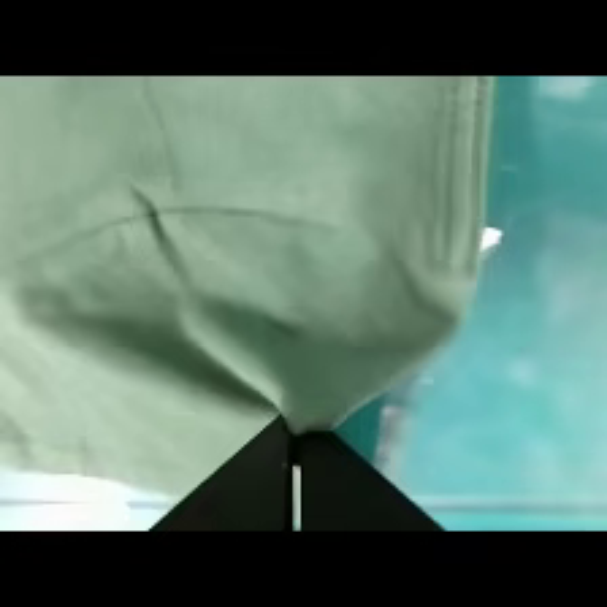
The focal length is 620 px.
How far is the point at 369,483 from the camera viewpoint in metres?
0.122

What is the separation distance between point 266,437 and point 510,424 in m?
0.121

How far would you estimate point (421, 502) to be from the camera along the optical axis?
0.266 metres

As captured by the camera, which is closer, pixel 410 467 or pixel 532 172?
pixel 532 172

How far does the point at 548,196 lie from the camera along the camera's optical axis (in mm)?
177

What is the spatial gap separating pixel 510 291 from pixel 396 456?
88 mm

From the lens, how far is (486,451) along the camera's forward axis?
0.240 m

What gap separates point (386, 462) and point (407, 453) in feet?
0.035

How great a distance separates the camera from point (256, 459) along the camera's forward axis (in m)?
0.134

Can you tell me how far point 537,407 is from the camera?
222 mm

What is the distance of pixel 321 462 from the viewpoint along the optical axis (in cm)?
13.5

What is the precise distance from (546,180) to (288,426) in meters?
0.101

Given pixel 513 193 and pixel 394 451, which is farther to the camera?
pixel 394 451

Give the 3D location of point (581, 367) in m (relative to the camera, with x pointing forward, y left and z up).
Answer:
(0.208, -0.106, -0.010)

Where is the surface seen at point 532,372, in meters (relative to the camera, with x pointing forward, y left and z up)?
(0.214, -0.092, -0.012)

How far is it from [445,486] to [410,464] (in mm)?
18

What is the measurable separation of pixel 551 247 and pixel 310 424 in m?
0.092

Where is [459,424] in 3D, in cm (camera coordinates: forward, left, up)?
(23.6, -7.4, -3.3)

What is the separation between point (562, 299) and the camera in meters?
0.195

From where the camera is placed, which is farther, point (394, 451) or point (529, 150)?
point (394, 451)

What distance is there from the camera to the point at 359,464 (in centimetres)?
13.2
